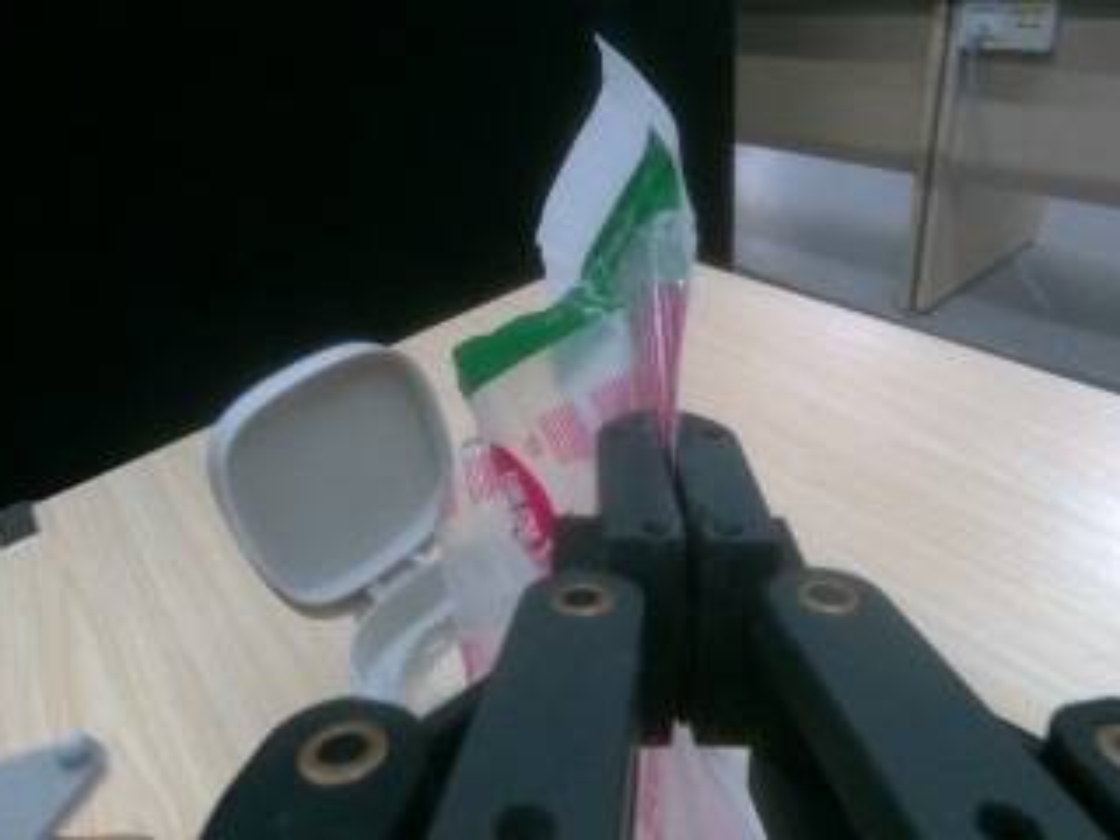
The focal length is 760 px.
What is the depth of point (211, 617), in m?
0.394
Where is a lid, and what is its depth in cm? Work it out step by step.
Position in the image: (327, 449)
Opposite edges: (235, 530), (439, 408)
Apparent size = sqrt((439 - 235)**2 + (530 - 408)**2) = 238 px
Actual size ~ 7.5 cm
Depth = focal length * actual size / apparent size = 760 * 7.5 / 238 = 23.9 cm
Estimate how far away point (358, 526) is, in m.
0.247
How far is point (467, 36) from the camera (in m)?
0.946
